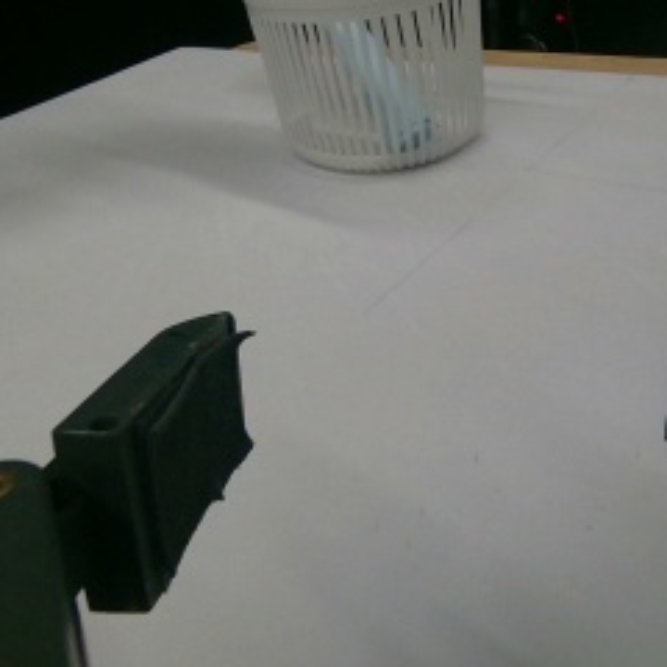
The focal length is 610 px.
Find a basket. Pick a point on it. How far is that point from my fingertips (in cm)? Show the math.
Where the fingertips would meet: pixel (455, 368), depth ≈ 11.2 cm
Basket: pixel (373, 62), depth ≈ 29.2 cm
Forward = object depth − fingertip depth = 29.2 − 11.2 = 18.0 cm
Right of the fingertips ≈ -2.5 cm
Down from the fingertips ≈ -13.8 cm
Straight-line distance = √(forward² + right² + down²) = √(18.0² + (-2.5)² + (-13.8)²) = 22.8 cm
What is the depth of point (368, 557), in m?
0.157
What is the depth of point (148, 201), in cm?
35.4
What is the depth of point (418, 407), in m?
0.196
